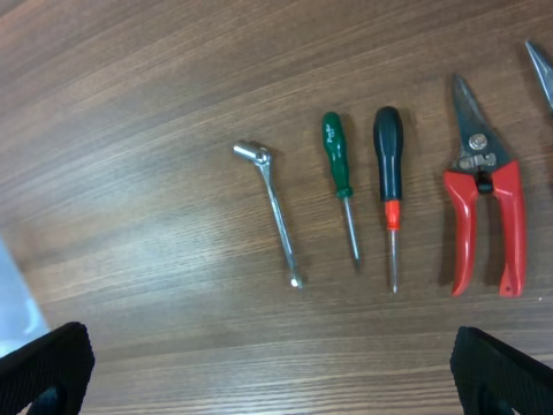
1. Under 20 inches from my fingertips to the pliers at pixel (484, 173)? Return a boolean.
True
2. If we only count the gripper's forward direction, how far is the green-handled screwdriver at pixel (335, 143) from the fingertips?
About 9.2 inches.
